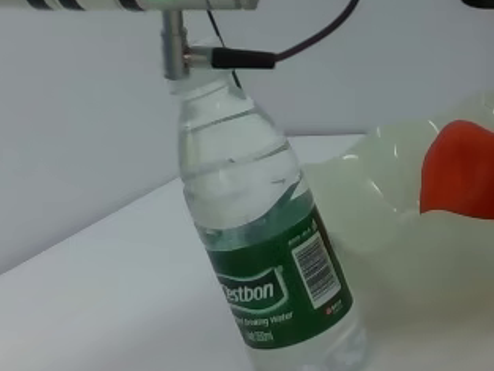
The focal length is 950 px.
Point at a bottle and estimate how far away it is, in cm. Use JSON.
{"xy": [248, 196], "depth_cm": 44.1}
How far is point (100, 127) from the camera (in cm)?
96.3
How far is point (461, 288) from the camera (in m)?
0.484
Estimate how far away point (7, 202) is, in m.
0.916
